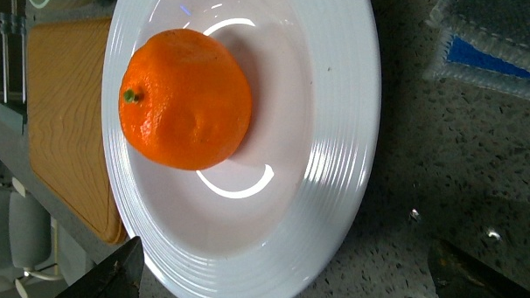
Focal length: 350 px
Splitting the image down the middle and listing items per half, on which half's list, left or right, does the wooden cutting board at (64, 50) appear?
Left.
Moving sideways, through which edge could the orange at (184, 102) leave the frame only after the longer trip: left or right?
Right.
